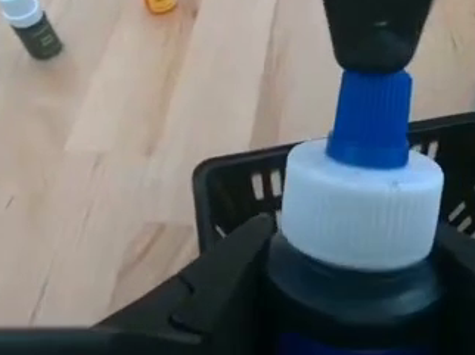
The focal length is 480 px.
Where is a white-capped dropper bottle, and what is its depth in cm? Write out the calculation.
Location: (21, 8)
Edge pixels: (11, 25), (40, 5)
Size in pixels = √((40 − 11)² + (25 − 5)²) = 35 px
Physical size ≈ 1.8 cm
Distance from the camera = focal length × physical size ÷ size in pixels = 480 × 1.8 ÷ 35 = 24.7 cm
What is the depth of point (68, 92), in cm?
25.6
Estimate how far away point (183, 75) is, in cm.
26.2
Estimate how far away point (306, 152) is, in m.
0.081
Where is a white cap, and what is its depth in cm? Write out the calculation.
Location: (359, 211)
Edge pixels: (283, 197), (437, 217)
Size in pixels = √((437 − 283)² + (217 − 197)²) = 155 px
Physical size ≈ 2.5 cm
Distance from the camera = focal length × physical size ÷ size in pixels = 480 × 2.5 ÷ 155 = 7.7 cm
